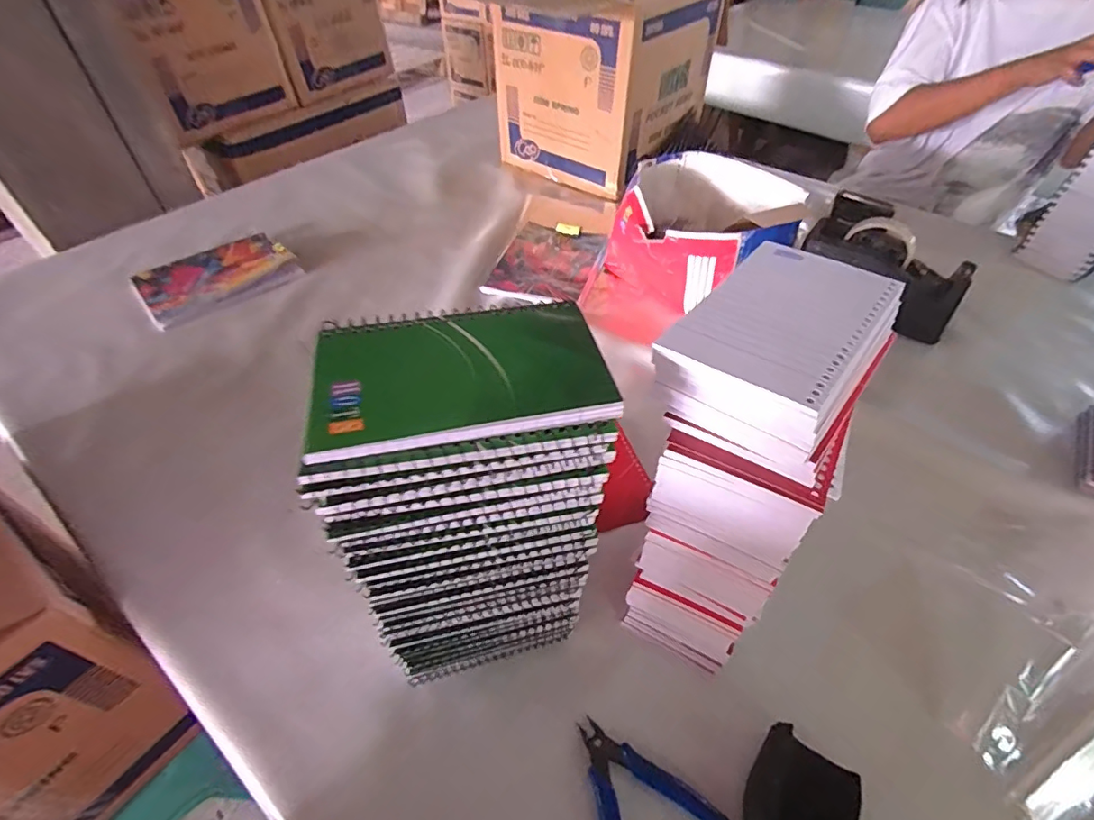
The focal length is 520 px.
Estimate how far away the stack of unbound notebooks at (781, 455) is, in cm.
35.4
